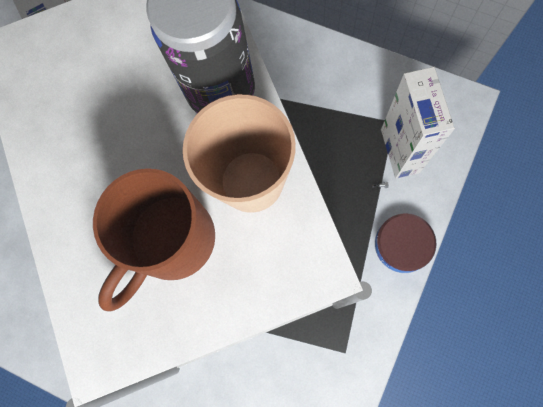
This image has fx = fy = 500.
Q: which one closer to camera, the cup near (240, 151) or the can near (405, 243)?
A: Of the cup near (240, 151) and the can near (405, 243), the camera is closer to the cup.
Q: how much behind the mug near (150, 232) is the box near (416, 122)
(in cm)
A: From the camera, the box near (416, 122) is more distant than the mug near (150, 232) by 17.2 centimetres.
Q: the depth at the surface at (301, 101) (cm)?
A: The picture puts the surface at (301, 101) at a depth of 81.6 centimetres.
